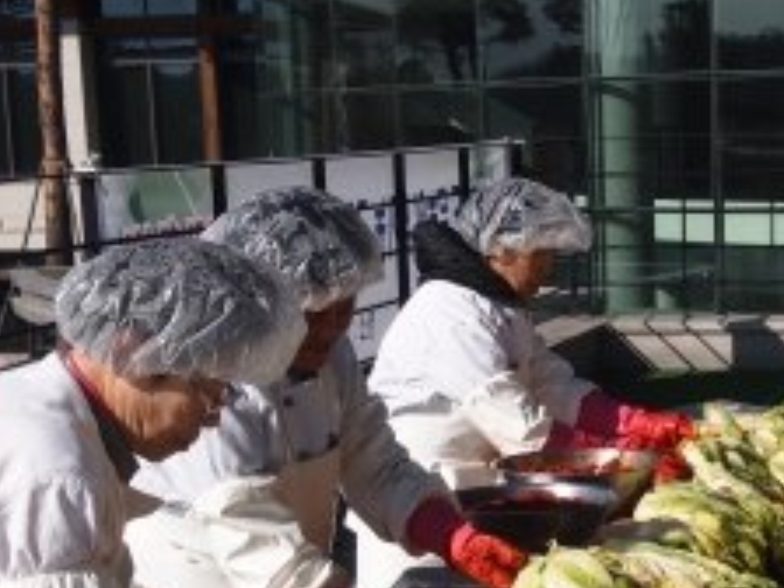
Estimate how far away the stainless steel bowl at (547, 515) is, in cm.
451.6
